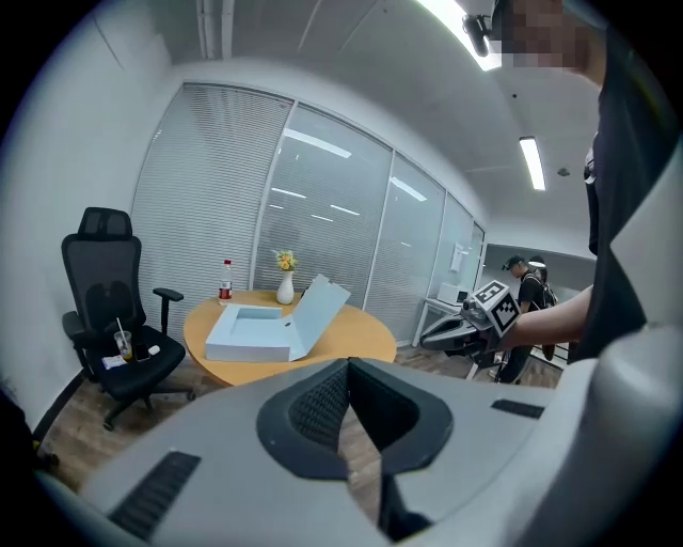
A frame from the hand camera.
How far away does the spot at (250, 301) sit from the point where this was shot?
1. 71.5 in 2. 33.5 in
2
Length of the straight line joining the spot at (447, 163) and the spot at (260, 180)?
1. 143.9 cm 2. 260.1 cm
2
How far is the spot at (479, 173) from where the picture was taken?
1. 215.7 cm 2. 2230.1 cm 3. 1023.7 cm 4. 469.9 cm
1
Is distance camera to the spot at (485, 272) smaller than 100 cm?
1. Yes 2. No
2
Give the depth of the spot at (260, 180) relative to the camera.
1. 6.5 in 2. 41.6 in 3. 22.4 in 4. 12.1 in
2
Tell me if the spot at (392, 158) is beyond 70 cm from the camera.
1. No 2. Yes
2
